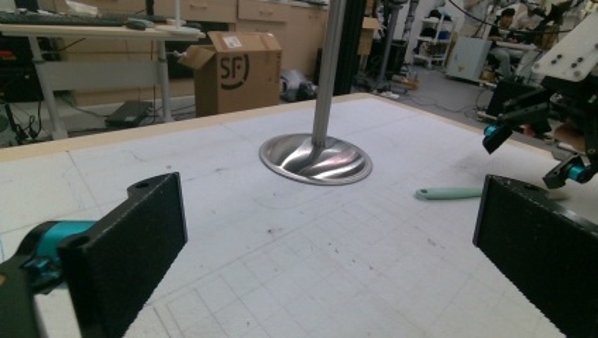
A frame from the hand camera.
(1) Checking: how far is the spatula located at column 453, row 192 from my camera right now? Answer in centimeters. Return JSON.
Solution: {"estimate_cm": 35.8}
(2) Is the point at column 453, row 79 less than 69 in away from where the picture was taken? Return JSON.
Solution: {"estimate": false}
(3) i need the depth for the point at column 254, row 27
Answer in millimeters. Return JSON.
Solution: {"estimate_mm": 2739}
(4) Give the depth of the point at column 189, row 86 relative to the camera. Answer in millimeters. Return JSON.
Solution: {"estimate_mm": 2589}
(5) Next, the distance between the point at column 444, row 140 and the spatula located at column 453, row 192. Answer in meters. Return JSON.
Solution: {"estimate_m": 0.223}
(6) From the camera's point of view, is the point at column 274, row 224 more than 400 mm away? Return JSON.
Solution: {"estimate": false}
